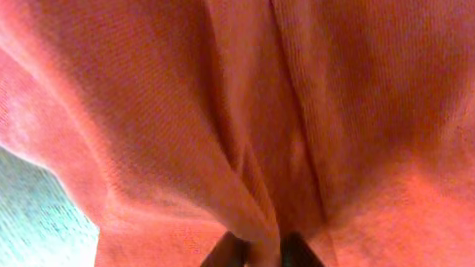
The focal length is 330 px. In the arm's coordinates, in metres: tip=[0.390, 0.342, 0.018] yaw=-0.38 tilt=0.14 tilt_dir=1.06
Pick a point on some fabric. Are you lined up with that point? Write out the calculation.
Fabric: at (327, 95)
Spot straight below the gripper: (260, 248)
Gap right in the picture ≈ 0.018 m
Gap up in the picture ≈ 0.044 m
Picture right, in the arm's axes = (cos(yaw), sin(yaw)) = (cos(-0.38), sin(-0.38)) = (0.929, -0.371)
Picture up, in the arm's axes = (-sin(yaw), cos(yaw)) = (0.371, 0.929)
Move = gap right × picture right + gap up × picture up = 0.018 × (0.929, -0.371) + 0.044 × (0.371, 0.929) = (0.033, 0.034) m
Goal = tip + move = (0.390, 0.342) + (0.033, 0.034) = (0.423, 0.376) m
Length of the move = √(0.033² + 0.034²) = 0.047 m
Lined up (within 0.02 m)? 0.047 ≥ 0.02, so no
